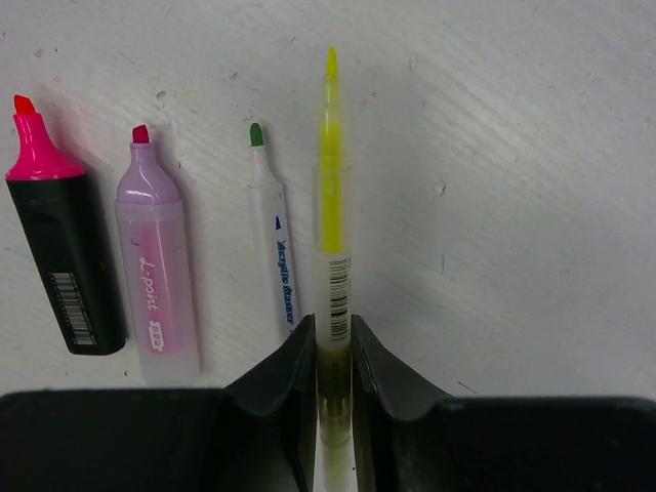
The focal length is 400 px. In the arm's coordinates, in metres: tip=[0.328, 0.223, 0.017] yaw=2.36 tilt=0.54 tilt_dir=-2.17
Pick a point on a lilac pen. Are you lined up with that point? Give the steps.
Lilac pen: pixel (149, 204)
Going straight down, the gripper lands at: (332, 300)
Error right in the picture ≈ -0.062 m
Error up in the picture ≈ 0.037 m
Picture right, in the arm's axes = (cos(yaw), sin(yaw)) = (cos(2.36), sin(2.36)) = (-0.710, 0.704)
Picture up, in the arm's axes = (-sin(yaw), cos(yaw)) = (-0.704, -0.710)
Move = error right × picture right + error up × picture up = -0.062 × (-0.710, 0.704) + 0.037 × (-0.704, -0.710) = (0.018, -0.070) m
Goal = tip + move = (0.328, 0.223) + (0.018, -0.070) = (0.346, 0.153) m
Distance to move = √(0.018² + (-0.070)²) = 0.072 m
Lined up (within 0.02 m)? 0.072 ≥ 0.02, so no
